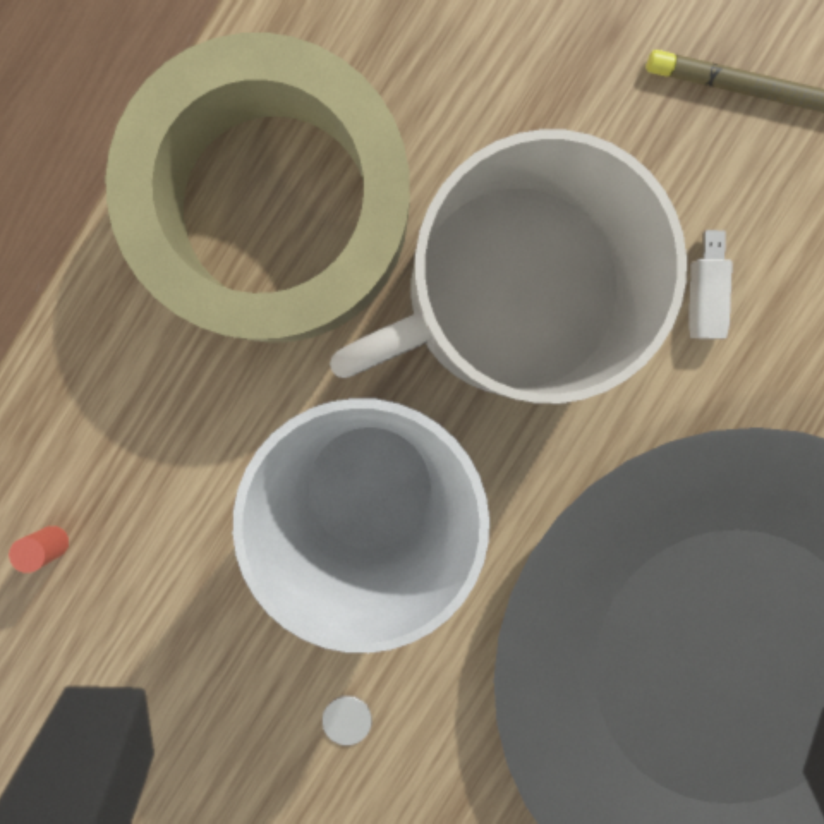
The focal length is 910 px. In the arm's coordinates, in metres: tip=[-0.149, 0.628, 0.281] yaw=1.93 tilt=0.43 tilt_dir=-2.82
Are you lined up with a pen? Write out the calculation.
Pen: pixel (757, 84)
Going straight down, the gripper lands at: (421, 474)
Gap right in the picture ≈ 0.132 m
Gap up in the picture ≈ 0.161 m
Picture right, in the arm's axes = (cos(yaw), sin(yaw)) = (cos(1.93), sin(1.93)) = (-0.352, 0.936)
Picture up, in the arm's axes = (-sin(yaw), cos(yaw)) = (-0.936, -0.352)
Move = gap right × picture right + gap up × picture up = 0.132 × (-0.352, 0.936) + 0.161 × (-0.936, -0.352) = (-0.197, 0.067) m
New position = tip + move = (-0.149, 0.628) + (-0.197, 0.067) = (-0.346, 0.695) m
Length of the move = √((-0.197)² + 0.067²) = 0.208 m
Lined up (within 0.02 m)? 0.208 ≥ 0.02, so no
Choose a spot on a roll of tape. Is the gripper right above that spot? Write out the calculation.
Roll of tape: pixel (213, 107)
Going straight down, the gripper lands at: (421, 474)
Gap right in the picture ≈ -0.082 m
Gap up in the picture ≈ 0.140 m
Picture right, in the arm's axes = (cos(yaw), sin(yaw)) = (cos(1.93), sin(1.93)) = (-0.352, 0.936)
Picture up, in the arm's axes = (-sin(yaw), cos(yaw)) = (-0.936, -0.352)
Move = gap right × picture right + gap up × picture up = -0.082 × (-0.352, 0.936) + 0.140 × (-0.936, -0.352) = (-0.102, -0.126) m
New position = tip + move = (-0.149, 0.628) + (-0.102, -0.126) = (-0.251, 0.502) m
Length of the move = √((-0.102)² + (-0.126)²) = 0.162 m
Lined up (within 0.02 m)? 0.162 ≥ 0.02, so no
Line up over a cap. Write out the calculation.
Cap: pixel (38, 548)
Going straight down, the gripper lands at: (421, 474)
Gap right in the picture ≈ -0.149 m
Gap up in the picture ≈ -0.030 m
Picture right, in the arm's axes = (cos(yaw), sin(yaw)) = (cos(1.93), sin(1.93)) = (-0.352, 0.936)
Picture up, in the arm's axes = (-sin(yaw), cos(yaw)) = (-0.936, -0.352)
Move = gap right × picture right + gap up × picture up = -0.149 × (-0.352, 0.936) + (-0.030) × (-0.936, -0.352) = (0.081, -0.129) m
New position = tip + move = (-0.149, 0.628) + (0.081, -0.129) = (-0.068, 0.499) m
Length of the move = √(0.081² + (-0.129)²) = 0.152 m
Lined up before the move (within 0.02 m)? 0.152 ≥ 0.02, so no
